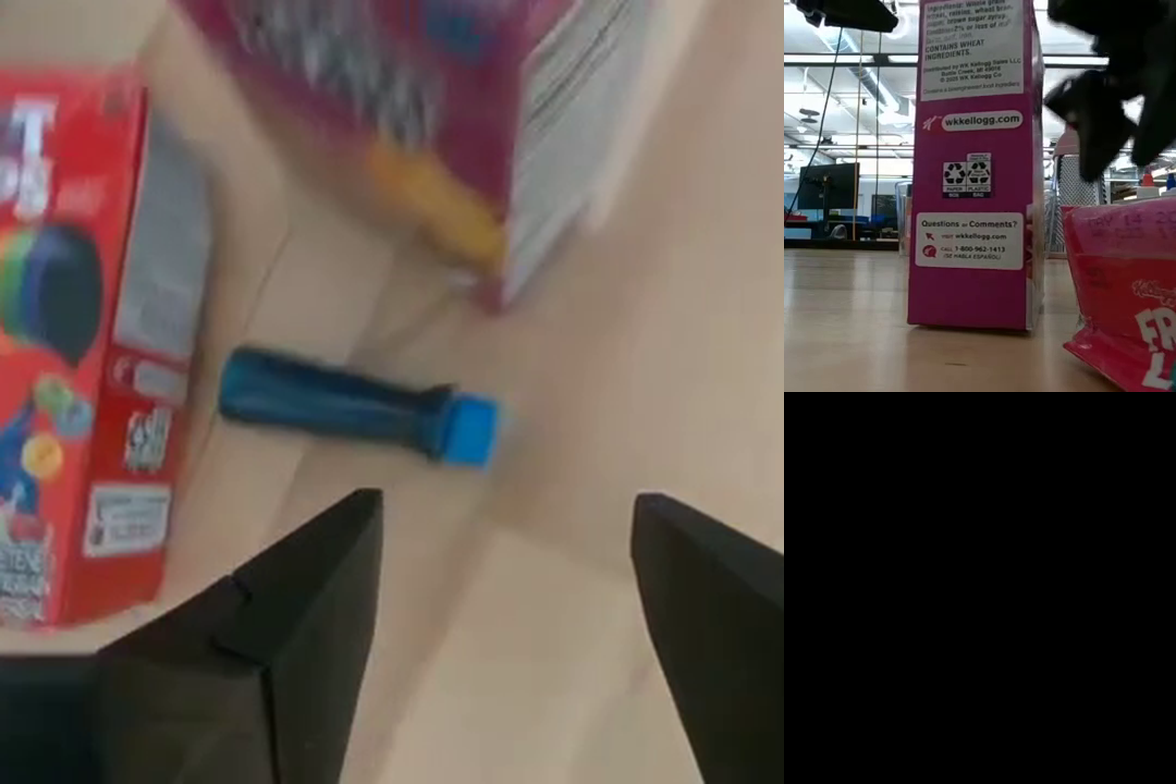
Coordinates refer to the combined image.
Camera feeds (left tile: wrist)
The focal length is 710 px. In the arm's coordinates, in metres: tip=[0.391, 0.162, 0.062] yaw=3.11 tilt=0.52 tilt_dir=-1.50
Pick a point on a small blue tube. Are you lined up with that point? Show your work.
Small blue tube: pixel (358, 408)
Where the gripper would land: (514, 513)
Offset right in the picture ≈ -0.039 m
Offset up in the picture ≈ 0.026 m
Picture right, in the arm's axes = (cos(yaw), sin(yaw)) = (cos(3.11), sin(3.11)) = (-1.000, 0.032)
Picture up, in the arm's axes = (-sin(yaw), cos(yaw)) = (-0.032, -1.000)
Move = offset right · picture right + offset up · picture up = -0.039 · (-1.000, 0.032) + 0.026 · (-0.032, -1.000) = (0.038, -0.027) m
New position = tip + move = (0.391, 0.162) + (0.038, -0.027) = (0.429, 0.135) m
Length of the move = √(0.038² + (-0.027)²) = 0.047 m
Lined up (within 0.02 m)? 0.047 ≥ 0.02, so no
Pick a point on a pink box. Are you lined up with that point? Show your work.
Pink box: pixel (443, 118)
Where the gripper would land: (514, 513)
Offset right in the picture ≈ -0.012 m
Offset up in the picture ≈ 0.059 m
Picture right, in the arm's axes = (cos(yaw), sin(yaw)) = (cos(3.11), sin(3.11)) = (-1.000, 0.032)
Picture up, in the arm's axes = (-sin(yaw), cos(yaw)) = (-0.032, -1.000)
Move = offset right · picture right + offset up · picture up = -0.012 · (-1.000, 0.032) + 0.059 · (-0.032, -1.000) = (0.010, -0.059) m
New position = tip + move = (0.391, 0.162) + (0.010, -0.059) = (0.401, 0.103) m
Length of the move = √(0.010² + (-0.059)²) = 0.060 m
Lined up (within 0.02 m)? 0.060 ≥ 0.02, so no
